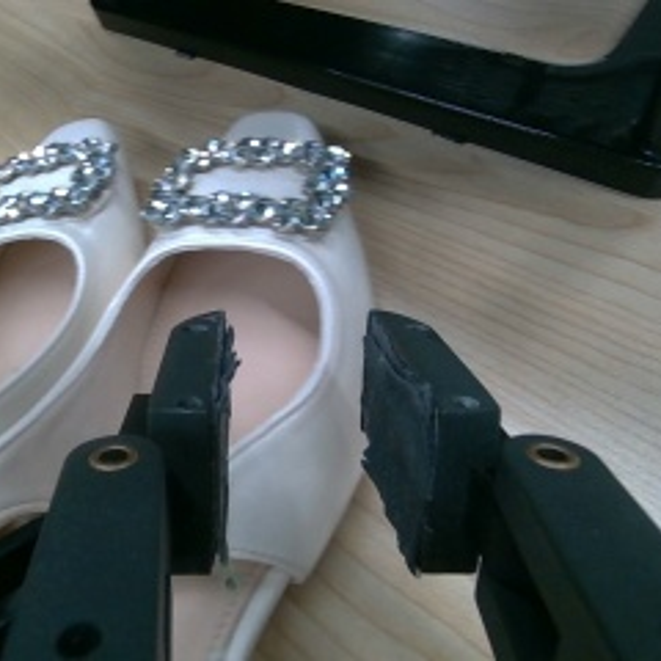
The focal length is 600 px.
Depth to the jewelled buckle at (293, 213), please. Tell me briefly.
=> The estimated depth of the jewelled buckle at (293, 213) from the camera is 15.9 centimetres.
What is the maximum extent of the jewelled buckle at (293, 213)? Tell me briefly.
=> Measured end to end, the jewelled buckle at (293, 213) is approximately 5.7 centimetres.
Checking: how far is the shoe at (20, 296) from my camera right now? Tell me briefly.
=> Along the camera's viewing axis, the shoe at (20, 296) is 20.4 centimetres out.
How far is the jewelled buckle at (293, 213) from the shoe at (20, 296)? Tell me briefly.
=> Straight-line distance, the jewelled buckle at (293, 213) to the shoe at (20, 296): 10.2 centimetres.
